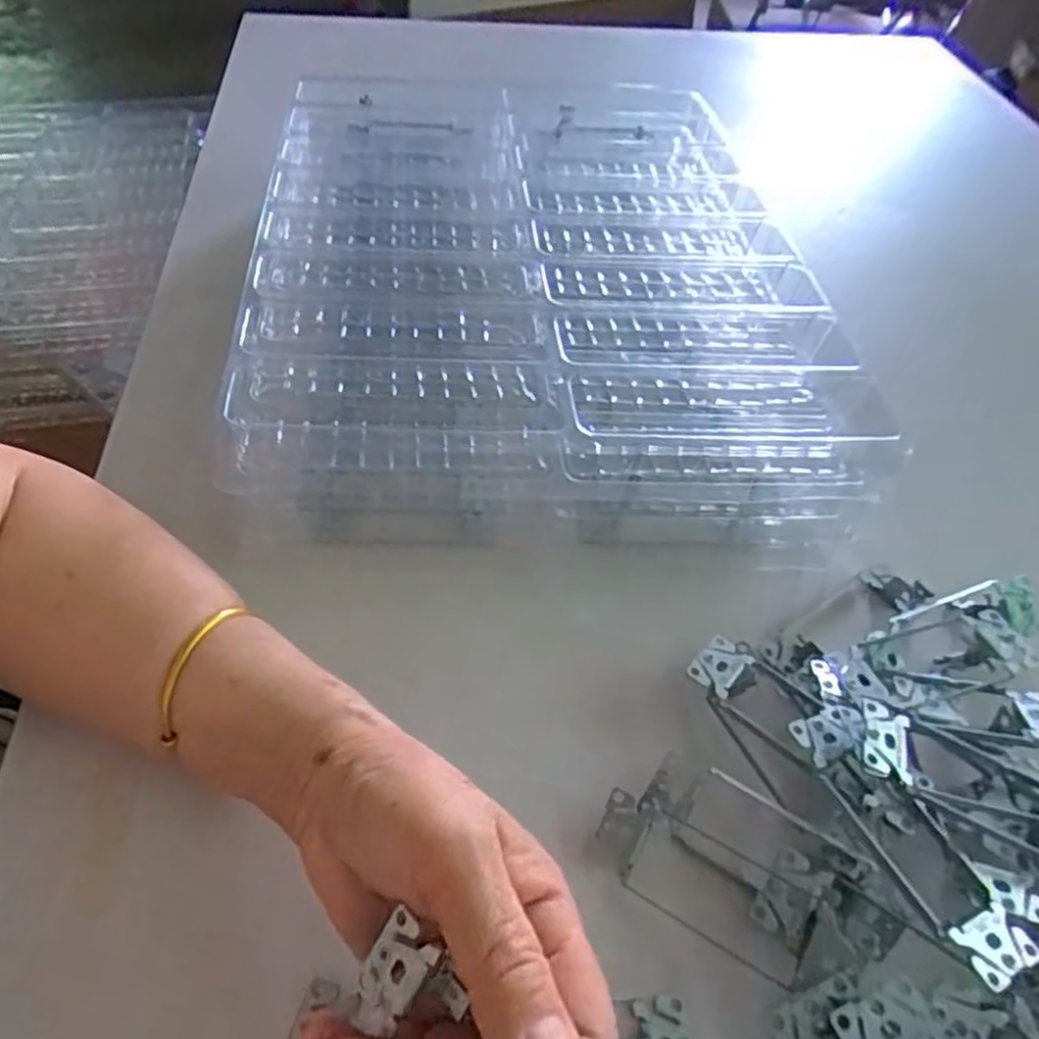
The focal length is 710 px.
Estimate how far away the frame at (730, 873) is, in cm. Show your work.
Endpoints: (615, 788), (875, 955)
True span ≈ 12.9 cm
Span in the image = √((875 - 615)² + (955 - 788)²) = 309 px
Distance = focal length × true span / span in the image = 710 × 12.9 / 309 = 29.6 cm
